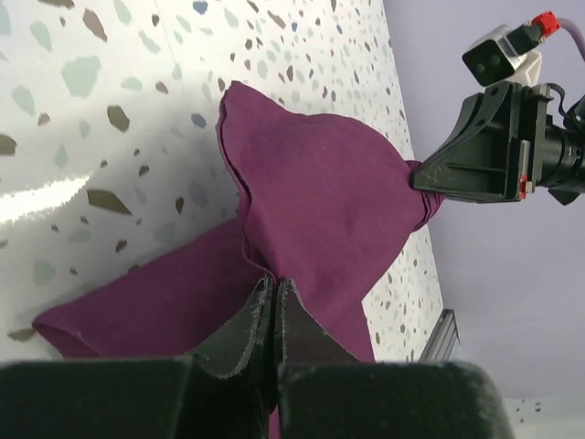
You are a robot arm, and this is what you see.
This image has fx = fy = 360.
Would you say point (430,188) sits under 610 mm away from the camera?
A. Yes
B. No
-> A
Would you say point (535,250) sits under 400 mm away from the camera?
A. Yes
B. No
-> B
Would you say point (445,275) sits under 400 mm away from the camera?
A. Yes
B. No
-> B
Would you say point (480,338) sits under 2000 mm away from the camera?
A. Yes
B. No
-> A
Would you say point (526,369) sits under 580 mm away from the camera?
A. Yes
B. No
-> B
Would you say point (60,28) sits under 110 mm away from the camera?
A. No
B. Yes
-> A
Estimate how far point (526,369) lies from point (535,250) in the physical scene.
A. 297 mm
B. 535 mm
-> A
